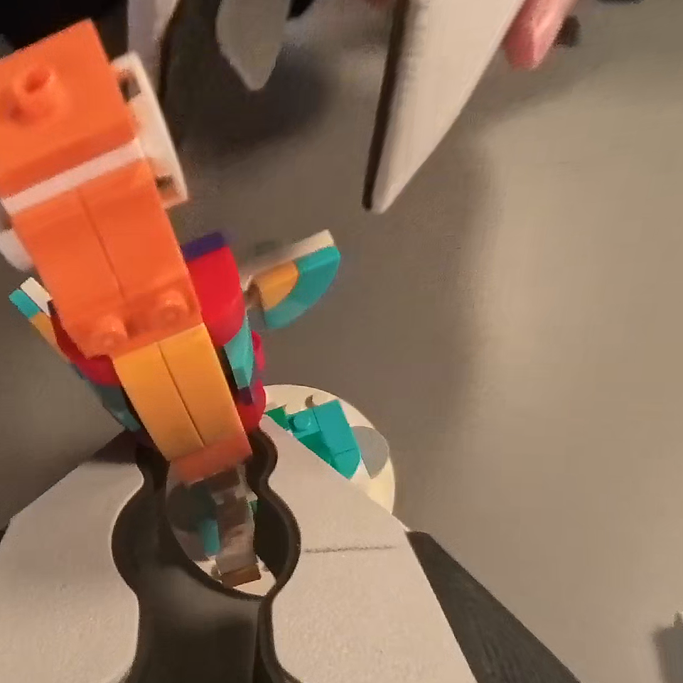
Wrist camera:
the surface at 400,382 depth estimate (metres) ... 0.182
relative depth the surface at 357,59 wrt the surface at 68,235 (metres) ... 0.211
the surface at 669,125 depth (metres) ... 0.241
